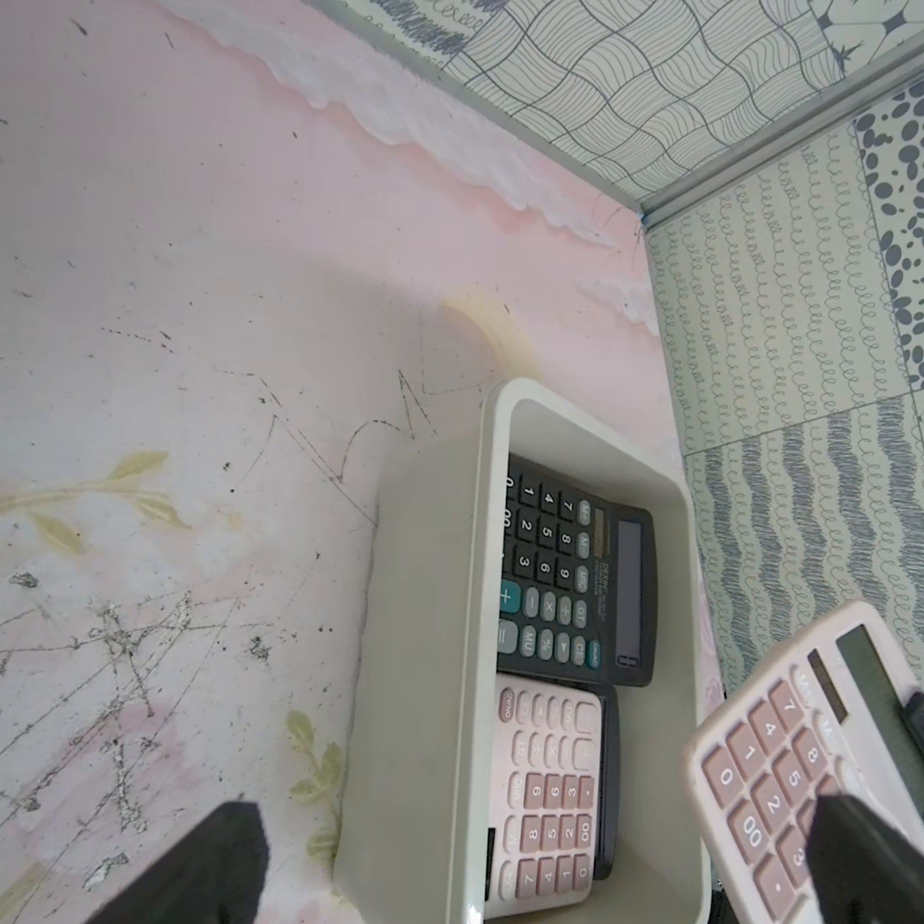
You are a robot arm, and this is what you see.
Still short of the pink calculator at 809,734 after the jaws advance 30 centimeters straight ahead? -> no
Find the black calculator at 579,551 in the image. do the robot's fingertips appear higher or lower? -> lower
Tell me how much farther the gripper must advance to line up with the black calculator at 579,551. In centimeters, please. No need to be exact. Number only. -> 27
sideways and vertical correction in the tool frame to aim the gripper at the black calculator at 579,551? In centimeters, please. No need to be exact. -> 3 right and 11 down
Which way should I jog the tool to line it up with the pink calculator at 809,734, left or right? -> right
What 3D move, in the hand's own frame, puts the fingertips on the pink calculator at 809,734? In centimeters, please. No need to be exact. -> 12 right, 11 down and 12 forward
